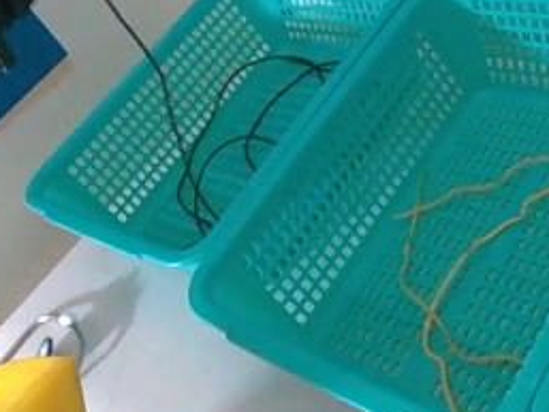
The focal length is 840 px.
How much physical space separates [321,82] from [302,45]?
6.9 cm

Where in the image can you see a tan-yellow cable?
(498,229)

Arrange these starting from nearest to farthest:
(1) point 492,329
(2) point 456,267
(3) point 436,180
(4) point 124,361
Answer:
(1) point 492,329 → (2) point 456,267 → (3) point 436,180 → (4) point 124,361

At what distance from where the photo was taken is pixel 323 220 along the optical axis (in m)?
0.651

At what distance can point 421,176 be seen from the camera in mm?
692

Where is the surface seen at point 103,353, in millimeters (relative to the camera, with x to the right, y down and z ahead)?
(-145, 124, 756)

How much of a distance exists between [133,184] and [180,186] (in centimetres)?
4.6

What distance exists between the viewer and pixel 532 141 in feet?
2.163

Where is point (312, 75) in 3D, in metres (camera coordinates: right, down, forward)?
(0.041, -0.136, 0.863)

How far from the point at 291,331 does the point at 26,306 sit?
33.5cm

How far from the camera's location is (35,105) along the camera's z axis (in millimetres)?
877

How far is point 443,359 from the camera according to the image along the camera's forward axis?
1.894ft

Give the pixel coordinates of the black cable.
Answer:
(231,122)

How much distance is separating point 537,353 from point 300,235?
0.800 ft

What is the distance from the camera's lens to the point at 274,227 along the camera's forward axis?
0.626m

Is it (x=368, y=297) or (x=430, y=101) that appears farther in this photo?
(x=430, y=101)

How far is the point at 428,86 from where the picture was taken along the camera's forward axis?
698 mm

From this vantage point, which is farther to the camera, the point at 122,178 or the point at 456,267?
the point at 122,178

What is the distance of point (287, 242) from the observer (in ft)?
2.079
